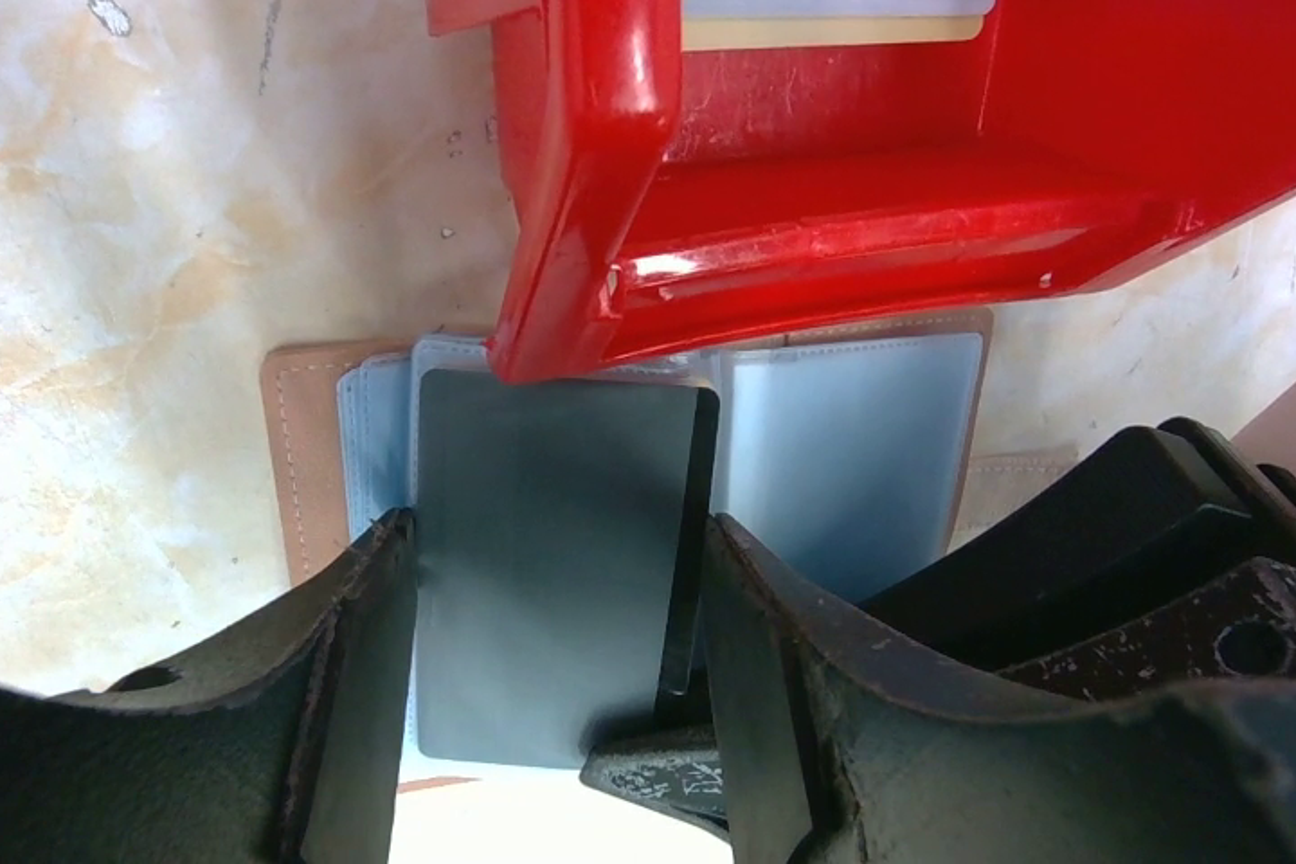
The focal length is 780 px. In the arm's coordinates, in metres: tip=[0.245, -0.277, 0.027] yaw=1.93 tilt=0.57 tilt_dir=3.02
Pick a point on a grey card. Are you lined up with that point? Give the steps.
Grey card: pixel (551, 540)
Where the gripper would land: (563, 532)
Offset right in the image ≈ -0.004 m
Offset up in the image ≈ -0.001 m
Image right, in the arm's axes = (cos(yaw), sin(yaw)) = (cos(1.93), sin(1.93)) = (-0.352, 0.936)
Image up, in the arm's axes = (-sin(yaw), cos(yaw)) = (-0.936, -0.352)
Move = offset right × image right + offset up × image up = -0.004 × (-0.352, 0.936) + (-0.001) × (-0.936, -0.352) = (0.002, -0.003) m
Target = tip + move = (0.245, -0.277) + (0.002, -0.003) = (0.247, -0.280) m
Length of the move = √(0.002² + (-0.003)²) = 0.004 m
Lined up (within 0.02 m)? 0.004 < 0.02, so yes
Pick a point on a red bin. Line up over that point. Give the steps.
Red bin: pixel (580, 182)
Where the gripper would land: (563, 532)
Offset right in the image ≈ -0.017 m (measured in the arm's xy plane; from this camera angle, the point appears right of the landing spot)
Offset up in the image ≈ 0.067 m
Image right, in the arm's axes = (cos(yaw), sin(yaw)) = (cos(1.93), sin(1.93)) = (-0.352, 0.936)
Image up, in the arm's axes = (-sin(yaw), cos(yaw)) = (-0.936, -0.352)
Move = offset right × image right + offset up × image up = -0.017 × (-0.352, 0.936) + 0.067 × (-0.936, -0.352) = (-0.057, -0.039) m
Target = tip + move = (0.245, -0.277) + (-0.057, -0.039) = (0.188, -0.316) m
Length of the move = √((-0.057)² + (-0.039)²) = 0.069 m
Lined up before moving (within 0.02 m)? 0.069 ≥ 0.02, so no
